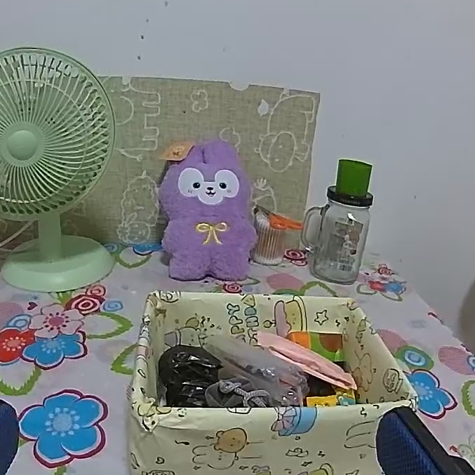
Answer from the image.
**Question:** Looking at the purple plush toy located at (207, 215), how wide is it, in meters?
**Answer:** approx. 0.129 m

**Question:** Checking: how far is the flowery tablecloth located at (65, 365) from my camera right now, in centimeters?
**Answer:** approx. 43.2 cm

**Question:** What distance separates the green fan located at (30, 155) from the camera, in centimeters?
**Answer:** approx. 44.9 cm

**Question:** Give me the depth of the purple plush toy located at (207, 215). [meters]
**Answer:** approx. 0.615 m

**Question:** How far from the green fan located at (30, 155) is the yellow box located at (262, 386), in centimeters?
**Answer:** approx. 35.1 cm

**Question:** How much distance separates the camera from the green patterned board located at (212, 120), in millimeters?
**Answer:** approx. 672 mm

